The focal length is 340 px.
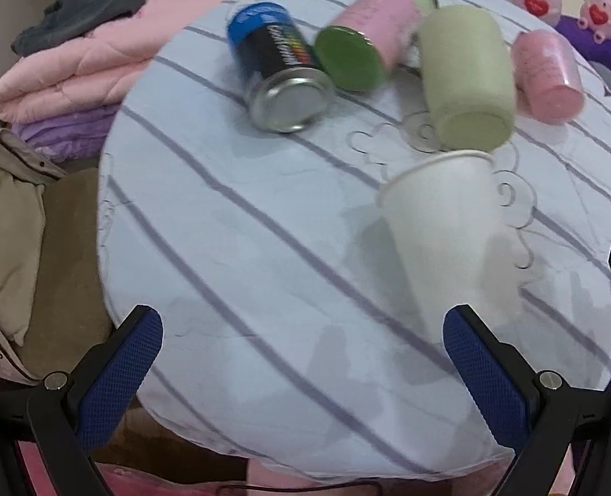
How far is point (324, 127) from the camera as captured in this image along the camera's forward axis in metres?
0.250

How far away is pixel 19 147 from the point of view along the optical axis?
0.528 m

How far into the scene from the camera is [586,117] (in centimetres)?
23.0

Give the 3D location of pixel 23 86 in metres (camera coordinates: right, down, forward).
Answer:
(-0.835, -0.445, 0.655)

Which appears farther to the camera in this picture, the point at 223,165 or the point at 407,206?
the point at 223,165

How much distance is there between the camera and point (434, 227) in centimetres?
15.7

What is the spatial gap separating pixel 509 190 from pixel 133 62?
33.44 inches

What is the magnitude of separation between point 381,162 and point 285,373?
0.506 feet

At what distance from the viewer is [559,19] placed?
1.456 ft

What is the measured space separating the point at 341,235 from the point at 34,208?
2.392 feet

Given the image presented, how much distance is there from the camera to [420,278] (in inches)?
6.55

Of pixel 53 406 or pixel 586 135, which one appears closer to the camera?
pixel 53 406

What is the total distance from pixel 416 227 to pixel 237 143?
0.512ft

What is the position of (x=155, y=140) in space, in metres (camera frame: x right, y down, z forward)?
(-0.130, -0.090, 0.262)

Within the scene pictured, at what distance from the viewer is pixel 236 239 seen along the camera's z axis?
21.9 cm

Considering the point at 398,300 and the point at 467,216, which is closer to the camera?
the point at 467,216

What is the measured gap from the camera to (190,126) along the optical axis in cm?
26.3

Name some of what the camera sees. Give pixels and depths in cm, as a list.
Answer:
- green lid [364, 36]: 20.6 cm
- pink cup [548, 77]: 19.7 cm
- striped round cushion [253, 245]: 21.6 cm
- pale green cup [468, 74]: 18.5 cm
- white paper cup [446, 223]: 15.5 cm
